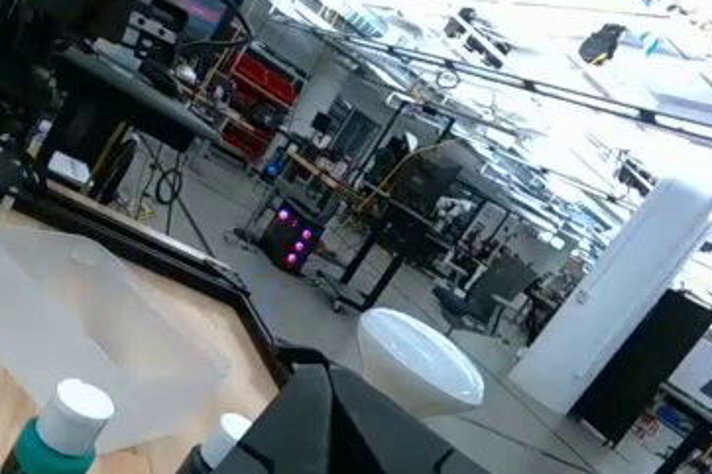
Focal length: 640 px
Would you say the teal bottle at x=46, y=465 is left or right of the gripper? Left
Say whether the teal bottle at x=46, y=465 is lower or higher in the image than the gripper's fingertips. Lower
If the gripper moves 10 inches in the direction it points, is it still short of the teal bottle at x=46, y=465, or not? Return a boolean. False
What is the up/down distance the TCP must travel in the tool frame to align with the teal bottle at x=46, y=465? Down by 4.3 inches
